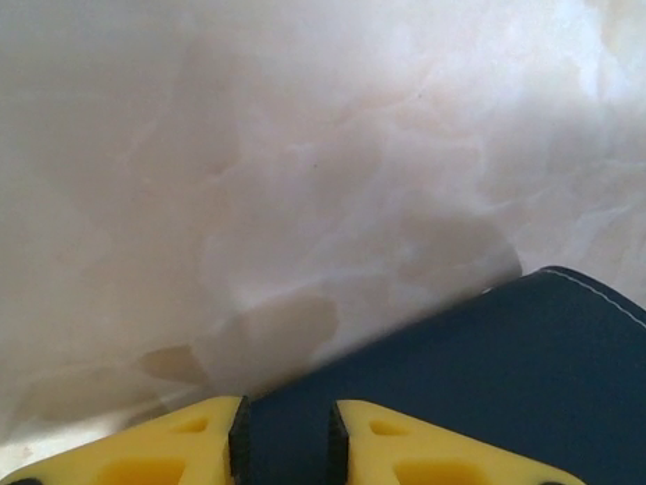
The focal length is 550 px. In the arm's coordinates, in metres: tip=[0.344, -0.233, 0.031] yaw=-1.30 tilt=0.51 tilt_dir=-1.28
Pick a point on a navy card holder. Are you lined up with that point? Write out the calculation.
Navy card holder: at (520, 416)
Going straight down, the gripper lands at: (280, 411)
Error right in the image: about 0.038 m
Error up in the image: about -0.001 m
Image right, in the arm's axes = (cos(yaw), sin(yaw)) = (cos(-1.30), sin(-1.30)) = (0.267, -0.964)
Image up, in the arm's axes = (-sin(yaw), cos(yaw)) = (0.964, 0.267)
Move = error right * image right + error up * image up = 0.038 * (0.267, -0.964) + (-0.001) * (0.964, 0.267) = (0.009, -0.037) m
New position = tip + move = (0.344, -0.233) + (0.009, -0.037) = (0.353, -0.270) m
Distance to move = sqrt(0.009^2 + (-0.037)^2) = 0.038 m
Lined up (within 0.02 m)? 0.038 >= 0.02, so no
